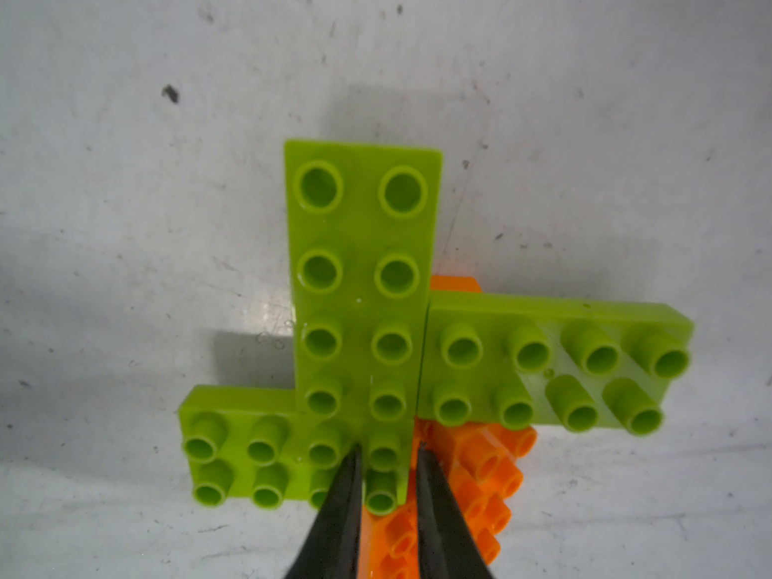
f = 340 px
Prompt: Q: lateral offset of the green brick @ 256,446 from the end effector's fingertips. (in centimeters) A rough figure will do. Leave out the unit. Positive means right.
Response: -4

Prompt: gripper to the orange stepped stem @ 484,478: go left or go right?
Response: right

